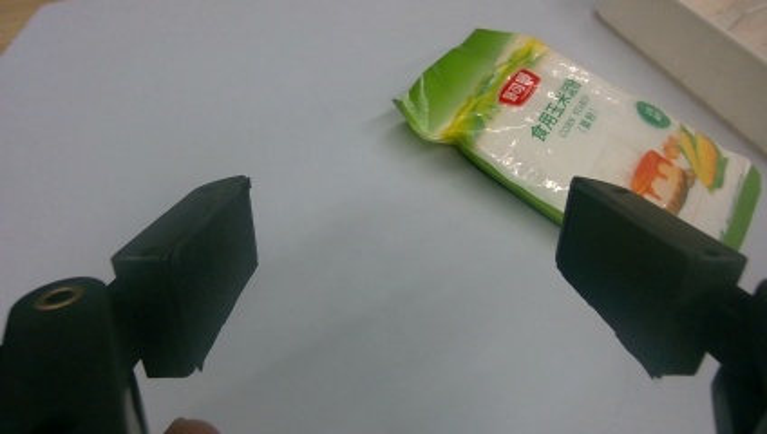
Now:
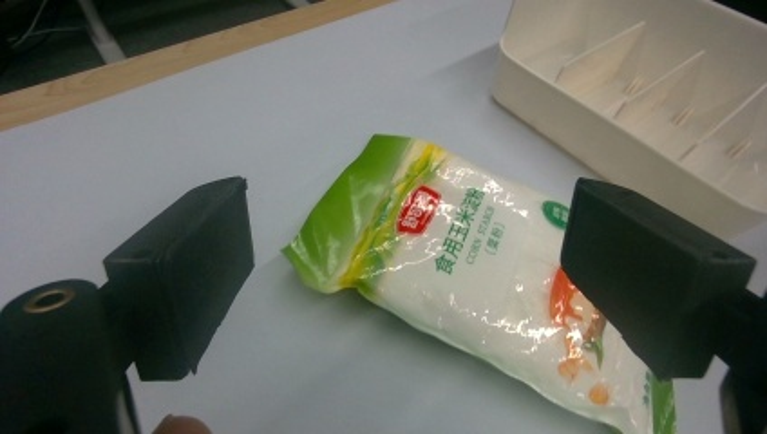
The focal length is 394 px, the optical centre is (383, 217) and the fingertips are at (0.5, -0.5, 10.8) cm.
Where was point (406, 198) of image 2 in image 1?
[507, 77]
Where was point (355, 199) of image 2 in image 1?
[459, 73]
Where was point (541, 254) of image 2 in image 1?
[630, 141]
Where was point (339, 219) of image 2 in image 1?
[444, 86]
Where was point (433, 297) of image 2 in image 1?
[526, 156]
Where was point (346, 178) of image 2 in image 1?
[451, 56]
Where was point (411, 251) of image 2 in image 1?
[510, 118]
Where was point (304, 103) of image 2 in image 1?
out of view
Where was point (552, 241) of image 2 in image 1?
[640, 134]
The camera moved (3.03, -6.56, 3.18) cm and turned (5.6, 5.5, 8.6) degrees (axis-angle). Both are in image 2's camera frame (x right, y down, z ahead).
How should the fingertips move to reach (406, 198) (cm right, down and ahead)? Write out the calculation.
In image 1: (507, 77)
Lens distortion: small
Corrected for the turn = (507, 77) rotated by (-5.6, -5.5, -8.6) degrees = (445, 108)
Shift in y = 108 - 198 = -90 px
Pixels from centre = 108 - 217 = -109 px
Depth = (focal length × move down - pixels from centre × move ahead) / shift = (394 × (-6.56) - (-109) × 3.18) / (-90) = (-2584.64 - (-346.62)) / (-90) = -2238.02 / (-90) = 24.9 cm
Right of the camera = (x - centre x) × depth / focal length = (406 - 383) × 24.9 / 394 = 1.5 cm
Down from the camera = (y - centre y) × depth / focal length = (198 - 217) × 24.9 / 394 = -1.2 cm
From the fingertips = (right, down, depth) - fingertips = (1.5, -1.2, 24.9) - (0.5, -0.5, 10.8) = (1.0, -0.7, 14.1) cm
Between the fingers? no
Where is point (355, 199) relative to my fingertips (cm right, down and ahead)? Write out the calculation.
In image 1: (459, 73)
Lens distortion: small
Corrected for the turn = (459, 73) rotated by (-5.6, -5.5, -8.6) degrees = (400, 110)
Shift in y = 110 - 199 = -89 px
Pixels from centre = 110 - 217 = -107 px
Depth = (focal length × move down - pixels from centre × move ahead) / shift = (394 × (-6.56) - (-107) × 3.18) / (-89) = (-2584.64 - (-340.26)) / (-89) = -2244.38 / (-89) = 25.2 cm
Right of the camera = (x - centre x) × depth / focal length = (355 - 383) × 25.2 / 394 = -1.8 cm
Down from the camera = (y - centre y) × depth / focal length = (199 - 217) × 25.2 / 394 = -1.2 cm
From the fingertips = (right, down, depth) - fingertips = (-1.8, -1.2, 25.2) - (0.5, -0.5, 10.8) = (-2.3, -0.7, 14.4) cm
Between the fingers? no
